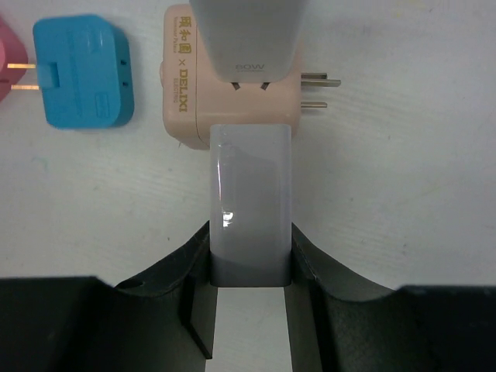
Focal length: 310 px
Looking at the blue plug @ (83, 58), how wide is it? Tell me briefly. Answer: Side to side, the width of the blue plug @ (83, 58) is about 56 mm.
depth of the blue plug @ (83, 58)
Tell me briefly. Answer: Measured from the camera, the blue plug @ (83, 58) is 178 mm away.
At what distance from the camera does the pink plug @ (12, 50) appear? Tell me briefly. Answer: The distance between the lens and the pink plug @ (12, 50) is 189 mm.
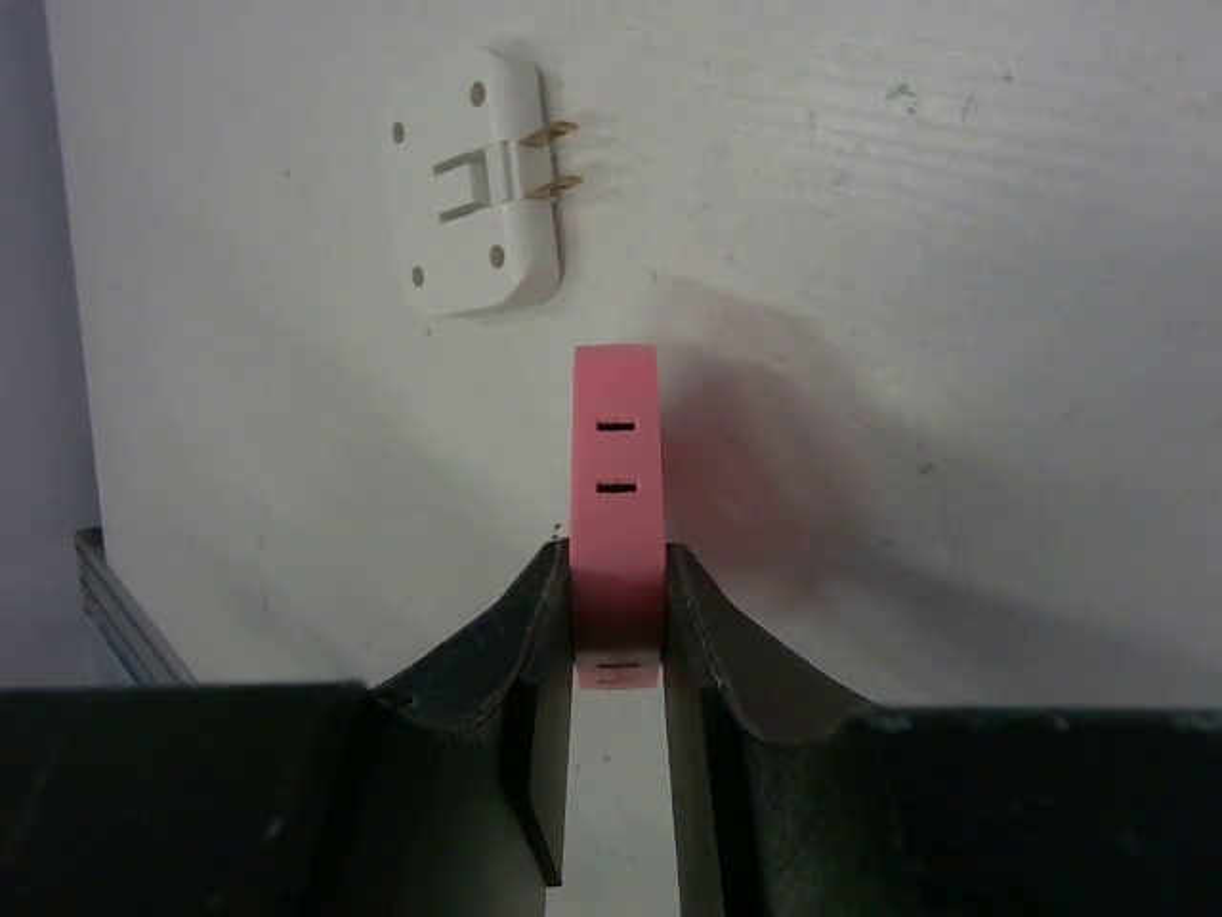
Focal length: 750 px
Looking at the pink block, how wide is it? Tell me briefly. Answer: Side to side, the width of the pink block is about 15 mm.
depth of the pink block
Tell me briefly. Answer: Measured from the camera, the pink block is 129 mm away.
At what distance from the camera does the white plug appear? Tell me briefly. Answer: The distance between the lens and the white plug is 193 mm.
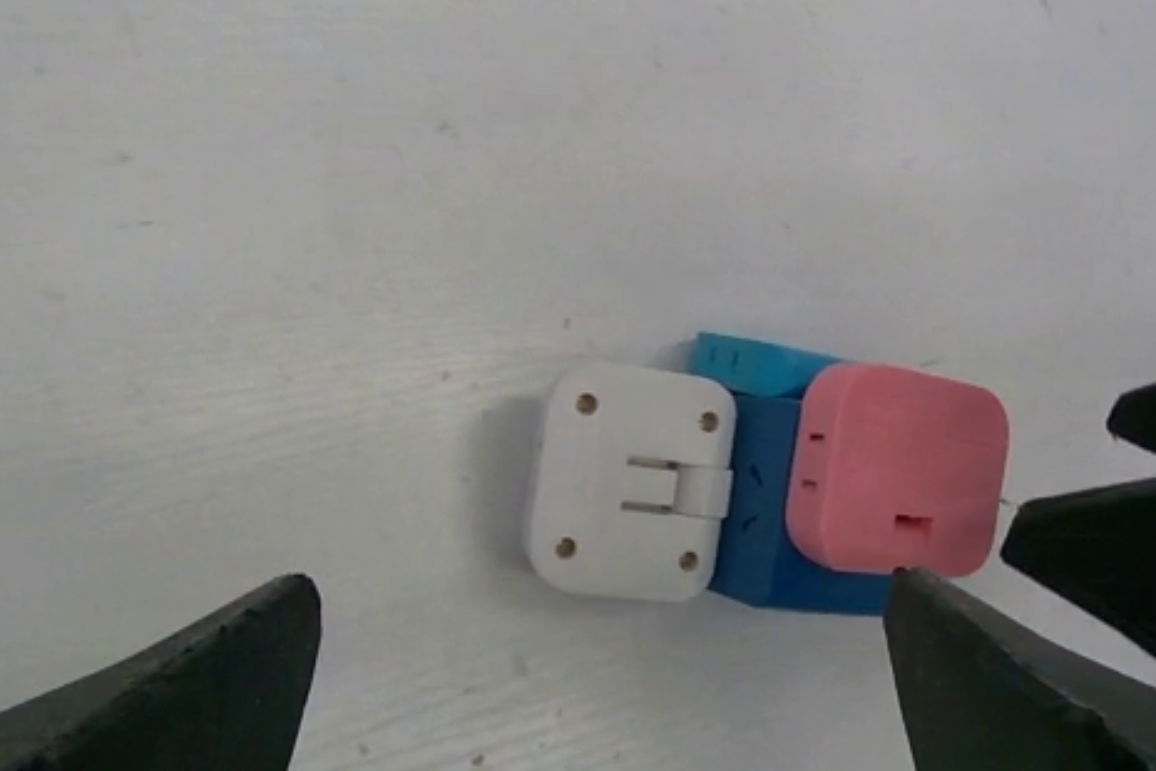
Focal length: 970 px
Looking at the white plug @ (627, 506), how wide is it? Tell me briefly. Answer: Side to side, the width of the white plug @ (627, 506) is about 55 mm.
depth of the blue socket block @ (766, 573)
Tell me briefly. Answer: Measured from the camera, the blue socket block @ (766, 573) is 263 mm away.
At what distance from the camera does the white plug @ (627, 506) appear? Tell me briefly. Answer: The distance between the lens and the white plug @ (627, 506) is 274 mm.
